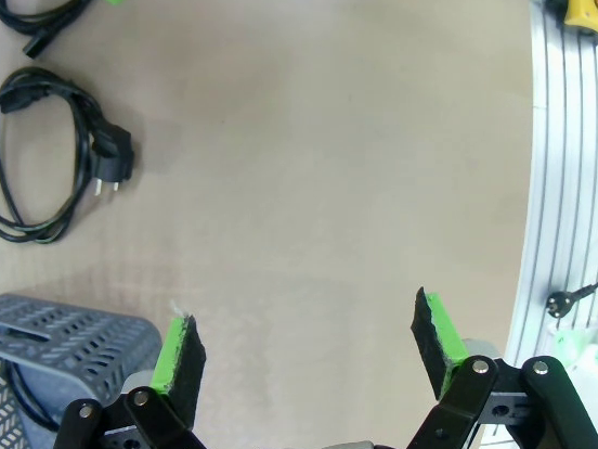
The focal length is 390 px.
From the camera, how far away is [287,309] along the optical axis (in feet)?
1.022

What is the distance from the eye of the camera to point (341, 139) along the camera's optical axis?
0.959ft

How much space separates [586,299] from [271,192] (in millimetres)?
467

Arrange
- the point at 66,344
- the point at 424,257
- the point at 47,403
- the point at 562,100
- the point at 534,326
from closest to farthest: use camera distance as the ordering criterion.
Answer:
the point at 66,344, the point at 424,257, the point at 47,403, the point at 562,100, the point at 534,326

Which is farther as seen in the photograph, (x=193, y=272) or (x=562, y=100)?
(x=562, y=100)

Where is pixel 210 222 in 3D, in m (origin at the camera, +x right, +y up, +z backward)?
(-0.070, 0.001, -0.305)

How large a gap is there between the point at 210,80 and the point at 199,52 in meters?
0.026

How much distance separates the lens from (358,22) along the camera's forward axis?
0.916 feet

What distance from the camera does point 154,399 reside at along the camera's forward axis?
90mm

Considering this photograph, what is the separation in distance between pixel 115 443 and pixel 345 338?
0.246 meters

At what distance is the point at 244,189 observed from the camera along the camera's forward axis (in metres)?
0.300

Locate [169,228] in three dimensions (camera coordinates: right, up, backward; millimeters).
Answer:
(-105, -3, -307)

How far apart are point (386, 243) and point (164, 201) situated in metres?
0.180

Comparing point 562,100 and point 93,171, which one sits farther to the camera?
point 562,100

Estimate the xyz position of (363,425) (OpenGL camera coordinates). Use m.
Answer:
(0.057, -0.184, -0.324)

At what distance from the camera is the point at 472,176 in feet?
0.957

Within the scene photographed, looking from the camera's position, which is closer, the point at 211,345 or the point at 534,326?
the point at 211,345

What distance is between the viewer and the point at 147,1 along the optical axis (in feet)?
0.926

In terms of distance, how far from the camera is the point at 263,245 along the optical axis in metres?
0.306

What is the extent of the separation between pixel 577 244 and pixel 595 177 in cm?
9.6

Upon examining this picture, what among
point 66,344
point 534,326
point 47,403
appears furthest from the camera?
point 534,326

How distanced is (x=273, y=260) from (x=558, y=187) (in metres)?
0.382

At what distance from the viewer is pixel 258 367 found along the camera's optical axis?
32.0 centimetres
